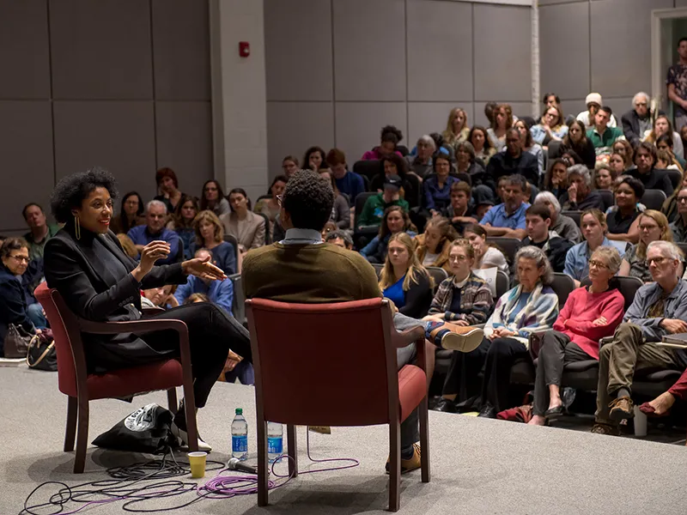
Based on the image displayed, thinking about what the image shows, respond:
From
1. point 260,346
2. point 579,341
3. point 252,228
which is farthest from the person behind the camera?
point 252,228

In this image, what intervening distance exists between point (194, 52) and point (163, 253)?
745cm

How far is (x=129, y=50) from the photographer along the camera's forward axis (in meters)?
10.6

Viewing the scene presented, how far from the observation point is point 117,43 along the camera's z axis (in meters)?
10.5

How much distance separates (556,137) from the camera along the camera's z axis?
38.5ft

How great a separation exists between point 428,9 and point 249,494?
10200 millimetres

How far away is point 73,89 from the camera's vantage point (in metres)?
10.2

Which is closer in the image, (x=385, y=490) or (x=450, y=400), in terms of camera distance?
(x=385, y=490)

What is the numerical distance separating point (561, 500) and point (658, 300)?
2.18 m

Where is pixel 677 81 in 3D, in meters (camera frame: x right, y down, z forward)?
(4.02, -2.11, 12.32)

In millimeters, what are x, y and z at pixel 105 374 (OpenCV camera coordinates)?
(-964, 474, 4146)

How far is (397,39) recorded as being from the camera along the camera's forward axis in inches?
503

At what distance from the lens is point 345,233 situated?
7398 mm

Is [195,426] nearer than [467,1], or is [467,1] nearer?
[195,426]

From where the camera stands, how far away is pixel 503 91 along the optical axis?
13.9 metres

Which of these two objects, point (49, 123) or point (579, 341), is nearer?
point (579, 341)

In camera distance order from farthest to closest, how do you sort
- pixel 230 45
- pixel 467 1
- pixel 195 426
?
pixel 467 1, pixel 230 45, pixel 195 426

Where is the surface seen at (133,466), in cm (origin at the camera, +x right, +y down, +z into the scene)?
(-85, 85, 417)

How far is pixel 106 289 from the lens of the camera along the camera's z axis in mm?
4127

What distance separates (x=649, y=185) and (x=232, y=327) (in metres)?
5.73

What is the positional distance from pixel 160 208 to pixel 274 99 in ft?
11.3

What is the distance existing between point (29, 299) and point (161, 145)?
3.36m

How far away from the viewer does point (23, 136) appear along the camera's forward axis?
9951 millimetres
